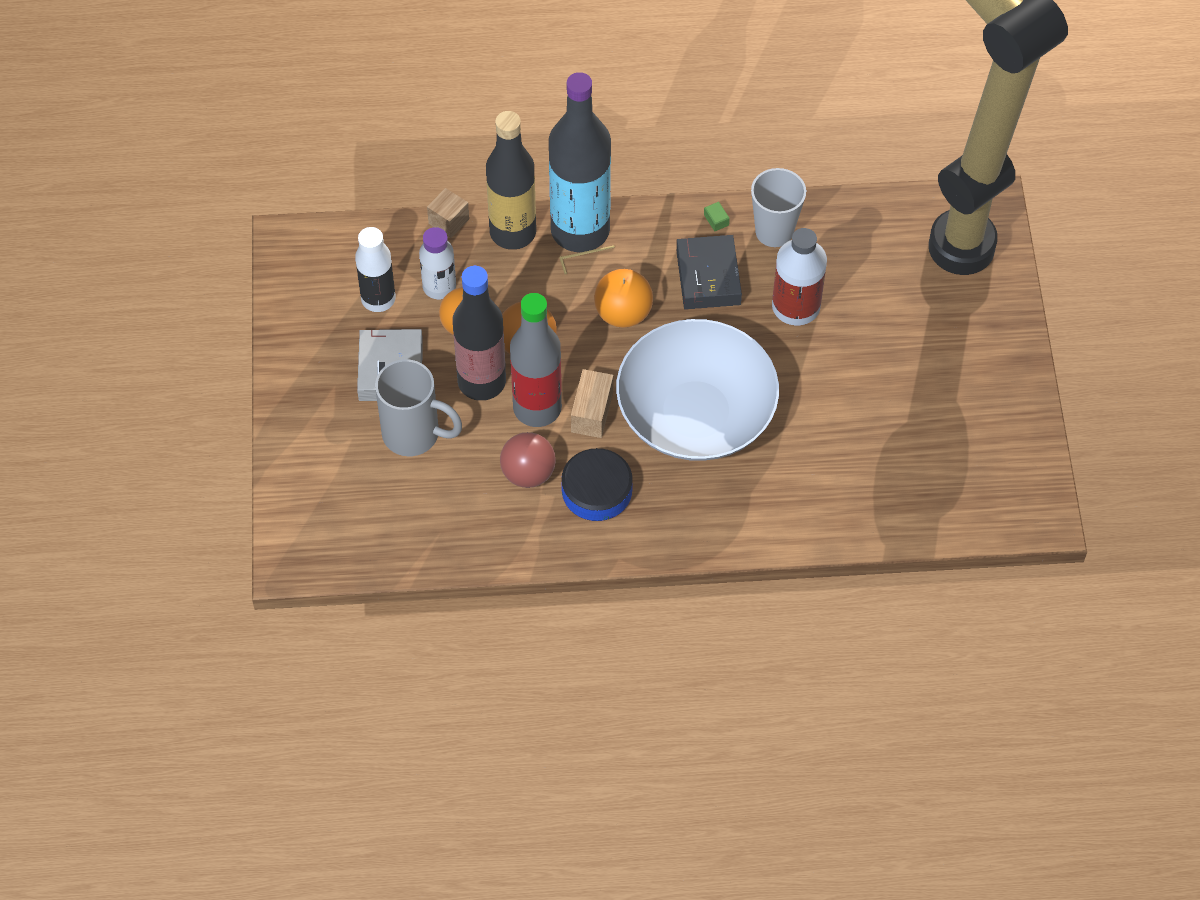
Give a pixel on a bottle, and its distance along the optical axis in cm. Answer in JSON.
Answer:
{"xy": [374, 271], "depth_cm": 323.5}

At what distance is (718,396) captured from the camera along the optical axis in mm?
3250

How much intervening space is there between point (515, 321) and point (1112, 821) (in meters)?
1.188

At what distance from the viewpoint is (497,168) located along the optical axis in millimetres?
3230

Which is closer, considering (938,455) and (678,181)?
(938,455)

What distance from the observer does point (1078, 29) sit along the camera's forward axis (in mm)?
4444

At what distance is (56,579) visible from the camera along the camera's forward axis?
3927 millimetres

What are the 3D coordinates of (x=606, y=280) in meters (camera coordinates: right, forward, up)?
(0.008, 3.265, 0.209)

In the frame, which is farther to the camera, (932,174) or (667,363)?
(932,174)

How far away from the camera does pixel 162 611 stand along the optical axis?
3901 mm

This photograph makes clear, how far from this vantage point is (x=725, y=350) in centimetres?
325.7

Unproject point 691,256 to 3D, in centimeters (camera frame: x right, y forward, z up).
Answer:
(11.5, 332.5, 24.3)

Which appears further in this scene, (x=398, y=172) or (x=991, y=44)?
(x=398, y=172)

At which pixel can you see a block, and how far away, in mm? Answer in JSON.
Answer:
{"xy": [716, 216], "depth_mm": 3365}

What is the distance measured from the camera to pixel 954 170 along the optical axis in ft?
10.490

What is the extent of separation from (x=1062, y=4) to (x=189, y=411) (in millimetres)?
1624

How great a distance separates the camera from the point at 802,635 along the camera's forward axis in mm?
3885

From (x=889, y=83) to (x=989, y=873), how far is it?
1383 millimetres

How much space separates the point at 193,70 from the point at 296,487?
4.649 ft
